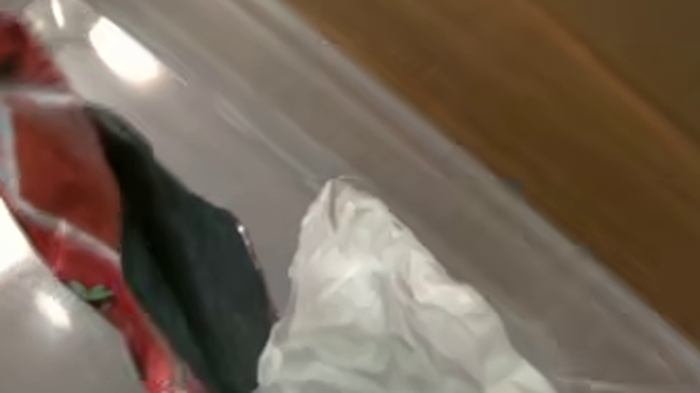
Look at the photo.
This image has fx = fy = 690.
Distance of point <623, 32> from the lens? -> 33.8cm
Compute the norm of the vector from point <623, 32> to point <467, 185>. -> 16.5cm
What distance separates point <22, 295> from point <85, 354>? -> 3.5cm
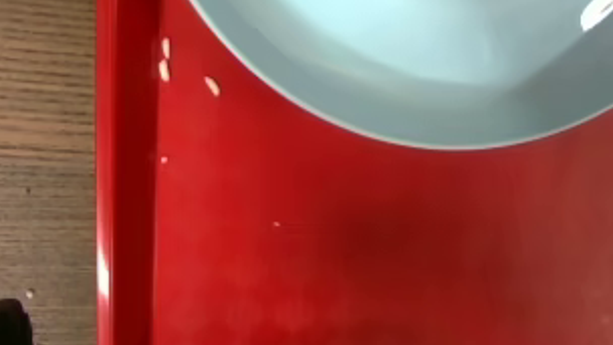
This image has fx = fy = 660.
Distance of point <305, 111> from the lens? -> 20.3cm
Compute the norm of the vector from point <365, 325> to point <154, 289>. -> 7.5cm
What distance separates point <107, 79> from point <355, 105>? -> 6.9cm
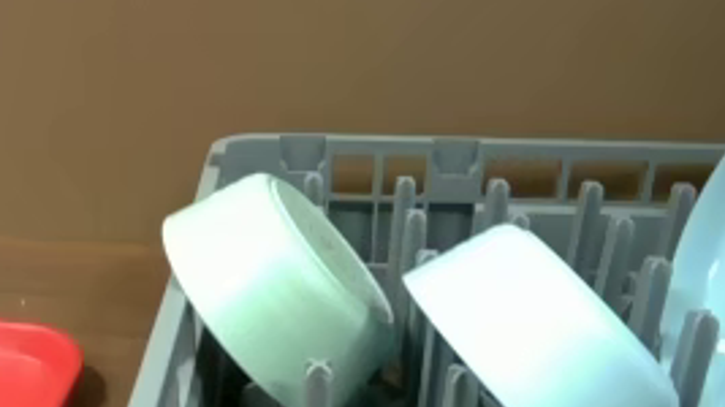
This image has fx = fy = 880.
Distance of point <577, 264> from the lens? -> 54.0cm
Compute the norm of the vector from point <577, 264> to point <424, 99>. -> 14.2cm
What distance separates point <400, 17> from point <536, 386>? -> 31.9cm
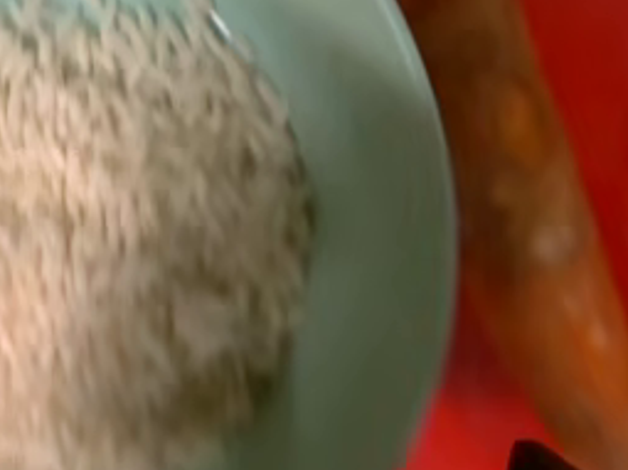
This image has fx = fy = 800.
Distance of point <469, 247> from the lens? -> 11.4cm
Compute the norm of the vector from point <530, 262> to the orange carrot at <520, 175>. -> 1.3cm
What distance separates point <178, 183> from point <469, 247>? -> 4.2cm
